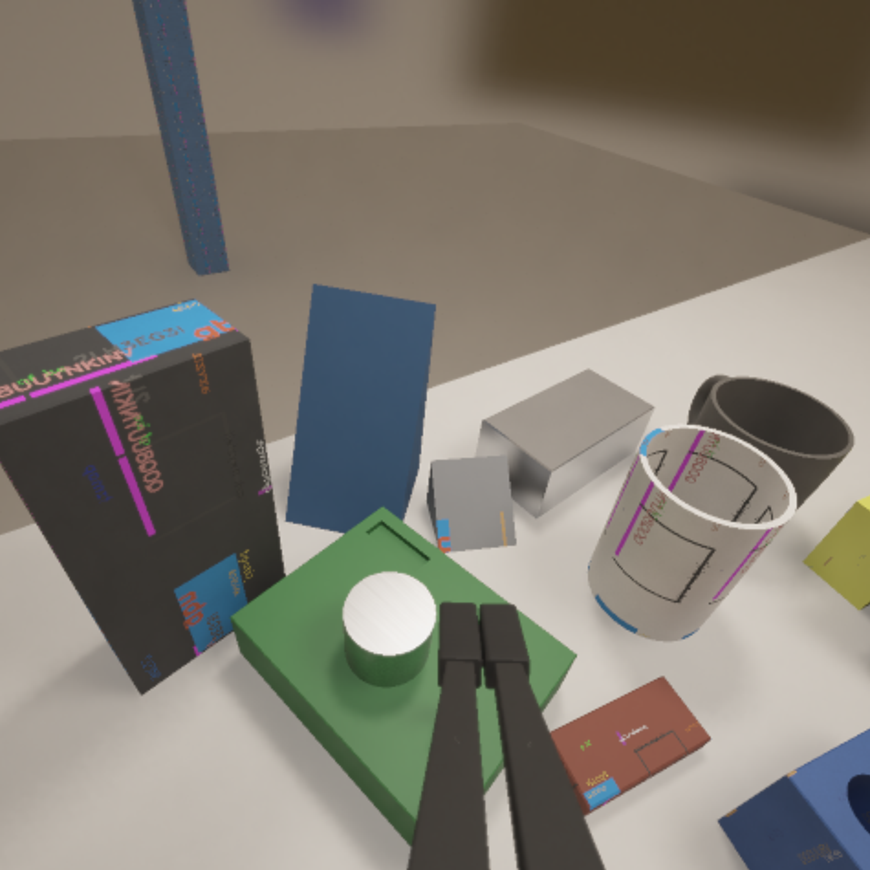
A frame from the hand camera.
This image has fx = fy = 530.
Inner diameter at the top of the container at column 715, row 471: 58 mm
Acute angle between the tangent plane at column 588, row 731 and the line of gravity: 90 degrees
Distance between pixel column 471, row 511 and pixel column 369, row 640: 118 mm
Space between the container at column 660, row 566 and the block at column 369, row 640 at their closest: 47 mm
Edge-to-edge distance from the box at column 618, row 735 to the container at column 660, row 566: 23 mm
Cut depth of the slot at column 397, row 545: 3 mm
